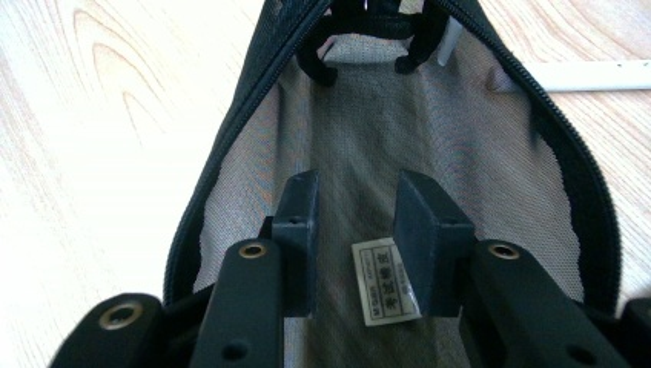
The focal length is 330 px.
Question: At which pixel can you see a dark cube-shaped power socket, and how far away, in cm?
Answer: Not in the image

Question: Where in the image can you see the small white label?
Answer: column 383, row 285

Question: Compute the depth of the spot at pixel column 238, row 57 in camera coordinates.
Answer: 17.7 centimetres

